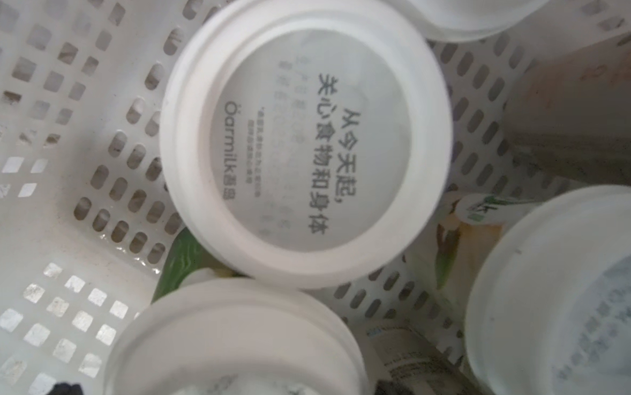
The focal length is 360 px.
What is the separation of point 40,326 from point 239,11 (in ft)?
0.374

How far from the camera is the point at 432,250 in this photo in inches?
6.64

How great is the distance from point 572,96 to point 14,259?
0.216 meters

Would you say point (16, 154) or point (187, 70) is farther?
point (16, 154)

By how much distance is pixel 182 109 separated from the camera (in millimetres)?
75

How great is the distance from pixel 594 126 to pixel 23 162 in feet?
0.664

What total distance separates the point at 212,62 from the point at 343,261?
5.3cm

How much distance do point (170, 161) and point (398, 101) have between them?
0.054m

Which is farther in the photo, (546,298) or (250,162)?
(546,298)

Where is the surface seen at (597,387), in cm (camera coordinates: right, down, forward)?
(8.0, 5.2, 12.9)

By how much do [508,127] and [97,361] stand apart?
199mm

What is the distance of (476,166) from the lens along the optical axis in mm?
196

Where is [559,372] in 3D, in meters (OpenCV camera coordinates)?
(0.068, 0.047, 0.125)

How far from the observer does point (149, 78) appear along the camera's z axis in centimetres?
14.5

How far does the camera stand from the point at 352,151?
89 millimetres

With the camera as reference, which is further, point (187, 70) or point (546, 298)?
point (546, 298)

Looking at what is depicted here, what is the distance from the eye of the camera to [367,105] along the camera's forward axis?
0.088 m

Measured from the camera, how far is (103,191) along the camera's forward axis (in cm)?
14.5

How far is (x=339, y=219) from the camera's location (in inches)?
3.58

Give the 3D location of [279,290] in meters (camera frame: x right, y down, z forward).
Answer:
(-0.009, 0.021, 0.088)

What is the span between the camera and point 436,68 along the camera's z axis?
3.43 inches
